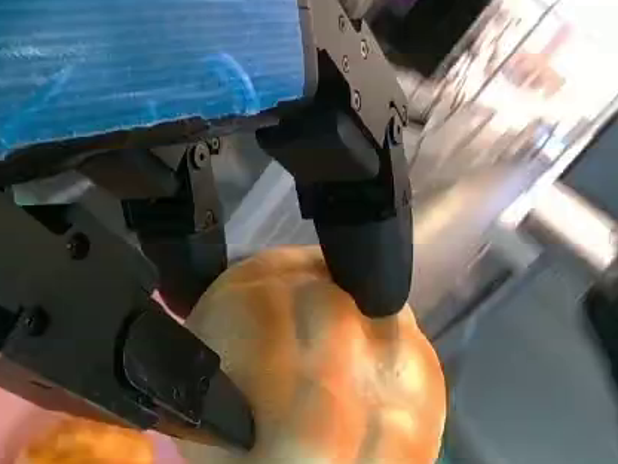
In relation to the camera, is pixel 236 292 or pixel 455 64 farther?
pixel 455 64

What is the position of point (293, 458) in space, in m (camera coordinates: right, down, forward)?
(-0.003, 0.049, 0.128)

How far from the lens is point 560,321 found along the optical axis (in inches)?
35.56

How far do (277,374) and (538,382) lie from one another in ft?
3.027

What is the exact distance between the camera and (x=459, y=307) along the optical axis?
1.172 metres

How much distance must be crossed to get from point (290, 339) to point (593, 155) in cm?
103.7

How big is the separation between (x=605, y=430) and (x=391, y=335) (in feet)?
3.031

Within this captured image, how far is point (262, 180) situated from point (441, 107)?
827 millimetres

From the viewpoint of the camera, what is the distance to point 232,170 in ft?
4.839

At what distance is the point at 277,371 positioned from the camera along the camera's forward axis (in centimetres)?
13.1

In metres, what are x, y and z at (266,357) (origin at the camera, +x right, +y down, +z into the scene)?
(-0.009, 0.028, 0.132)

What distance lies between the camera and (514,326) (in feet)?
3.131

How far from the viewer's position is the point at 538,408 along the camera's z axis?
3.131ft

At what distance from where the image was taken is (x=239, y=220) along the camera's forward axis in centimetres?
160.6

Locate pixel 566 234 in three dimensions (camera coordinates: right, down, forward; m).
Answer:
(0.476, 0.004, 1.072)

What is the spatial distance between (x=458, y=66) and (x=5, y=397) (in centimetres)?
186.3

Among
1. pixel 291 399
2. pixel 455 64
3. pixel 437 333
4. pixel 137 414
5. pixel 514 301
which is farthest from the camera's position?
pixel 455 64

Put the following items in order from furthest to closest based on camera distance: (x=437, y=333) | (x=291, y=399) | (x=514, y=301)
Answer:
(x=437, y=333), (x=514, y=301), (x=291, y=399)

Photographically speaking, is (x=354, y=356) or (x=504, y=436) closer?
(x=354, y=356)

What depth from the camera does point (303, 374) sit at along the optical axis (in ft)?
0.429

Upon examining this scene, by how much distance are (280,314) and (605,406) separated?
0.925 metres

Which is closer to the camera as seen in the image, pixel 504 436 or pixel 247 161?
pixel 504 436

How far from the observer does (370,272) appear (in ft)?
0.455
